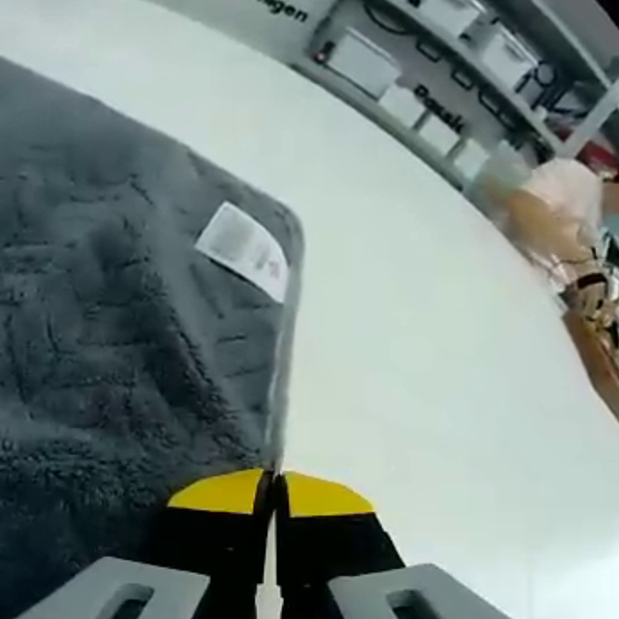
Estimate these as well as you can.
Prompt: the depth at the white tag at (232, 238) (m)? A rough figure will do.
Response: around 0.19 metres

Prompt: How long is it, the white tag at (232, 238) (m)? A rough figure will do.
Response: around 0.05 metres

